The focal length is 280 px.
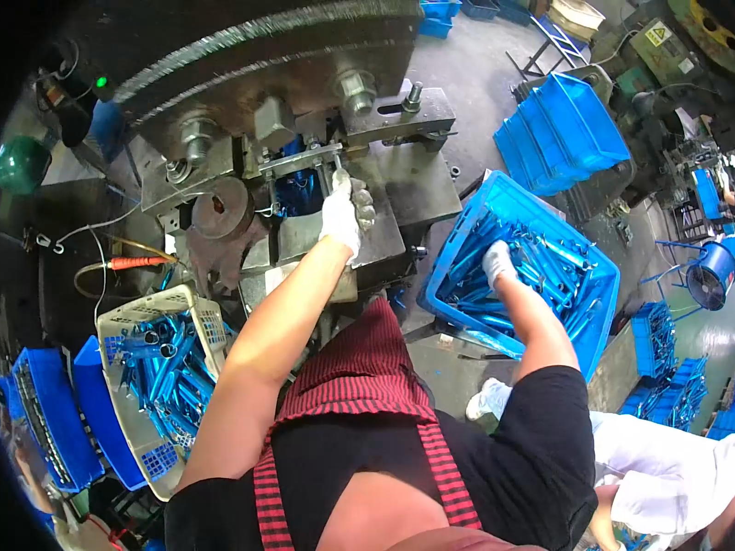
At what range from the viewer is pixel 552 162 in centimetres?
107.8

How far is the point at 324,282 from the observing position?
356 millimetres

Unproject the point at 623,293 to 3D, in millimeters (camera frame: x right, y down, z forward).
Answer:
(1947, 122, 1484)

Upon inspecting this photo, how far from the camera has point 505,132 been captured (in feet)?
4.368

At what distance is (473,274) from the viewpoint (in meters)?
0.663

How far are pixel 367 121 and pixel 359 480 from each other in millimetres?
487

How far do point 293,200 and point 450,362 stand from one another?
1064 mm

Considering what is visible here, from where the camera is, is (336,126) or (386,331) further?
(386,331)

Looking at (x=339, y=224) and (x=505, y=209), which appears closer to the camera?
(x=339, y=224)

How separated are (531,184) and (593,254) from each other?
2.923 ft

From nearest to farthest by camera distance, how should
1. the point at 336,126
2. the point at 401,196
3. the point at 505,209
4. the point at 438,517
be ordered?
the point at 438,517 < the point at 336,126 < the point at 401,196 < the point at 505,209

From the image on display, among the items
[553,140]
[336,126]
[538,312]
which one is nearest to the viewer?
[538,312]

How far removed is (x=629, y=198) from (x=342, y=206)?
2.404 metres

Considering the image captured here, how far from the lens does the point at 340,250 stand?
1.209 feet

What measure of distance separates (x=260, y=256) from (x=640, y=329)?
2.059 meters

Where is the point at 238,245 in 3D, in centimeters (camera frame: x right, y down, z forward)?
(-20.4, -4.7, 40.9)

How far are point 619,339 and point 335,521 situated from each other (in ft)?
6.289

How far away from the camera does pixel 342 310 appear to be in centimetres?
126.9

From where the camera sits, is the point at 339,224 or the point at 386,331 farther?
the point at 386,331

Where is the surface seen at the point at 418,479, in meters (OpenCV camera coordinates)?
(0.035, 0.160, 0.176)

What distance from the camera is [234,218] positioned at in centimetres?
37.4

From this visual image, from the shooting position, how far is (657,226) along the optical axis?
1.521m

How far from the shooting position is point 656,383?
101.2cm
